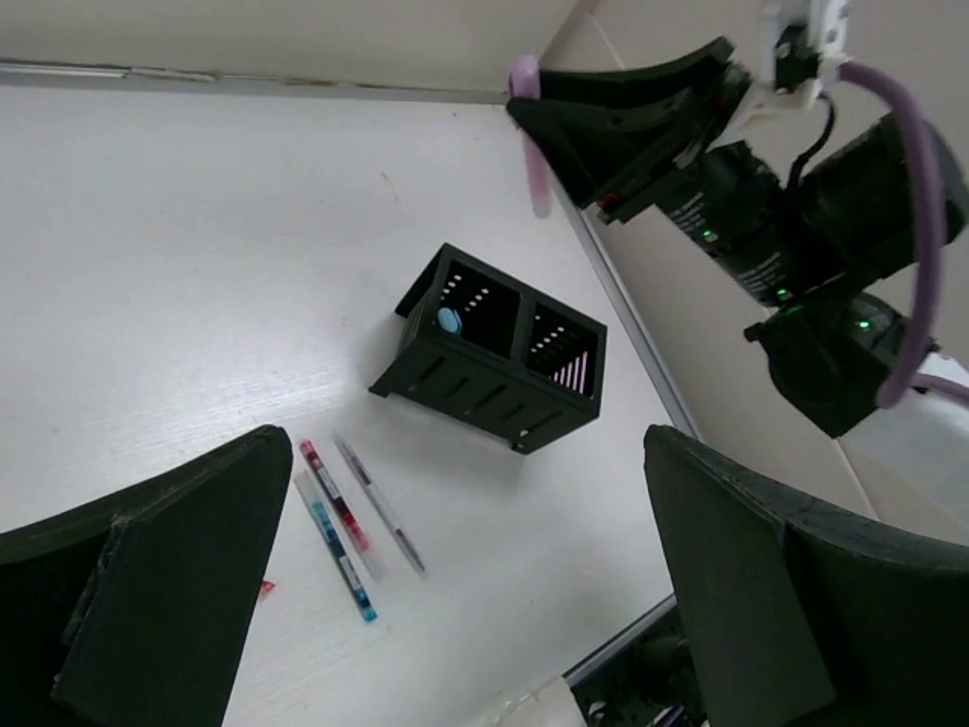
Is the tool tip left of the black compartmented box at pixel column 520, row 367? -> Yes
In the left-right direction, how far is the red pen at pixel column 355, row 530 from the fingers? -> 11.2 centimeters to the left
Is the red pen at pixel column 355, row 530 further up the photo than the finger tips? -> No
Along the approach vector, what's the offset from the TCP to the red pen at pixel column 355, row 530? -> About 13.9 centimeters
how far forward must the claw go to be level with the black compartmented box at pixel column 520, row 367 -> About 25.0 centimeters
